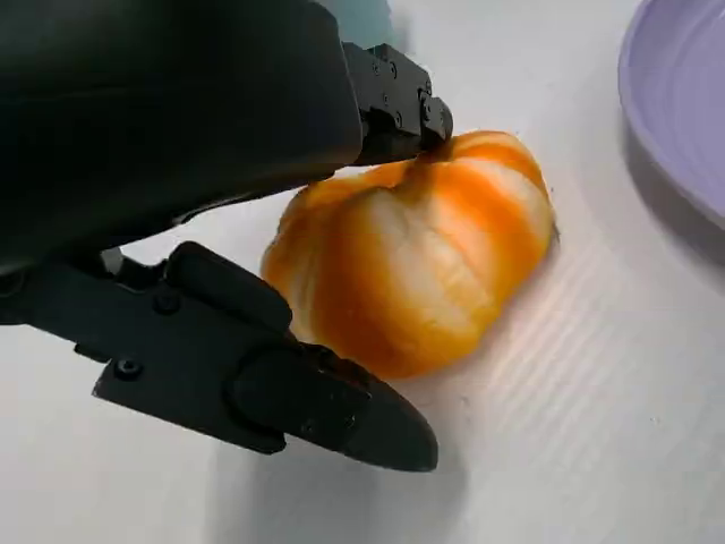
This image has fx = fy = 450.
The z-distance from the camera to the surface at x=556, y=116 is 188 mm.
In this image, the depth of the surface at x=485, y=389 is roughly 141 mm.
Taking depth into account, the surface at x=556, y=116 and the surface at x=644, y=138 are 64 mm apart.
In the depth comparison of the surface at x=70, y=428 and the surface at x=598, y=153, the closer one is the surface at x=598, y=153.
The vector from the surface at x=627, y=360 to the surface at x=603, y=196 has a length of 62 mm.
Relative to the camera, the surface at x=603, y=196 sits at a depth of 158 mm.
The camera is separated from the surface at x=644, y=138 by 131 mm.
